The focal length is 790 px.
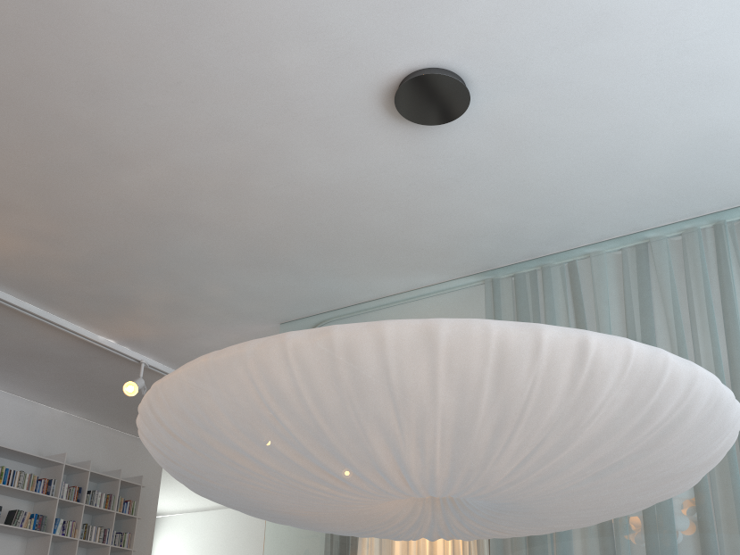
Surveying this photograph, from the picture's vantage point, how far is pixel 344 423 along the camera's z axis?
1461 millimetres

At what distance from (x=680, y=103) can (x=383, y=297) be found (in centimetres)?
169

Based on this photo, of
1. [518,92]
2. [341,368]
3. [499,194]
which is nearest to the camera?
[341,368]

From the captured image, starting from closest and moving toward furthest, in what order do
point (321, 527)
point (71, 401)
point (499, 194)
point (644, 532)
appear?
point (321, 527)
point (644, 532)
point (499, 194)
point (71, 401)

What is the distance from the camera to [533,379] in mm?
1376

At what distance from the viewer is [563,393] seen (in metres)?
1.40

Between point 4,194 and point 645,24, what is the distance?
7.82ft

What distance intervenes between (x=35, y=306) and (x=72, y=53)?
1.91 m

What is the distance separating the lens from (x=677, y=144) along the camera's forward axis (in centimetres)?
275

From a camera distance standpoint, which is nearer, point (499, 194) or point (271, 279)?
point (499, 194)

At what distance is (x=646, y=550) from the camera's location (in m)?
2.69

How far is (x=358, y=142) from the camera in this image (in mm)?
2789

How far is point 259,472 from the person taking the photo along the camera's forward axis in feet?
5.48

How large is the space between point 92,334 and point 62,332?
159 mm

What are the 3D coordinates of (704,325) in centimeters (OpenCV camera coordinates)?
(126, 18, 293)

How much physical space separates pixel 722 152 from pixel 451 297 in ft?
4.28

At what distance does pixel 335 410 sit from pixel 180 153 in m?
1.70

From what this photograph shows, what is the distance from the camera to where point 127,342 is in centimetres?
437

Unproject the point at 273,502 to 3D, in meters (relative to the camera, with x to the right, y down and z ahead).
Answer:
(-0.23, 0.54, 1.85)

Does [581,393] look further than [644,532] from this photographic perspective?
No

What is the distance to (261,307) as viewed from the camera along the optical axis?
13.0ft

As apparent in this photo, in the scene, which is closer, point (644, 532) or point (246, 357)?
point (246, 357)

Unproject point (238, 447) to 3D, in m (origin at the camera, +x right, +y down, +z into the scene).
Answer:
(-0.27, 0.35, 1.60)
